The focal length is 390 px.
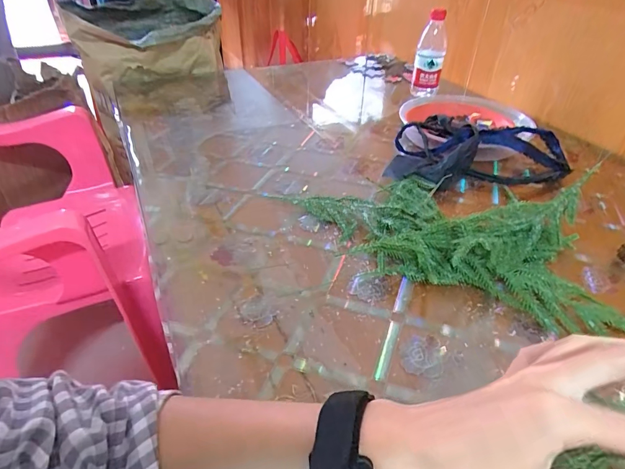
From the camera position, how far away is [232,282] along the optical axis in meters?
0.42

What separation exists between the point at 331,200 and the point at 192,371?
0.29 m

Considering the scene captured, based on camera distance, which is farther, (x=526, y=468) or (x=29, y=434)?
(x=29, y=434)

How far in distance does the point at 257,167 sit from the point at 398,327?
1.181 feet

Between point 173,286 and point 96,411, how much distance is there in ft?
0.62

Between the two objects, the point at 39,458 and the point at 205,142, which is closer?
the point at 39,458

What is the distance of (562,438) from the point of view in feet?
0.56

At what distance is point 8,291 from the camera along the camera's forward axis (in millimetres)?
719

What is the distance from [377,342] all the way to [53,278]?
715 mm

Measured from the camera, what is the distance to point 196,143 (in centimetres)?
65.5

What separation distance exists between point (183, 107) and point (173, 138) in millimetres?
145

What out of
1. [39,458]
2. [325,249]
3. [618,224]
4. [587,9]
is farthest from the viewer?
[587,9]

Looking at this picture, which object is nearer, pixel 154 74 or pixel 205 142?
pixel 205 142

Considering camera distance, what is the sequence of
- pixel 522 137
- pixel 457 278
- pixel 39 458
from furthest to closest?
pixel 522 137 > pixel 457 278 > pixel 39 458

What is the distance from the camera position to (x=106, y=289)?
0.68m

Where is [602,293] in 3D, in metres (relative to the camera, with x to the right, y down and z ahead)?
(0.318, 0.065, 0.427)

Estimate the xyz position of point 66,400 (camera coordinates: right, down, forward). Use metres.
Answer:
(-0.149, 0.100, 0.237)

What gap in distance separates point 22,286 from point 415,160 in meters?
0.75

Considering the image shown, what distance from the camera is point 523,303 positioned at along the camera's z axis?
394mm

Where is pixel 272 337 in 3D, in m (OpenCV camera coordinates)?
(-0.038, 0.098, 0.371)

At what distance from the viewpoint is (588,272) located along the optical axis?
1.479 feet

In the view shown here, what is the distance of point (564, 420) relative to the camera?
0.567 ft

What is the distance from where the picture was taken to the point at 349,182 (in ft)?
1.94
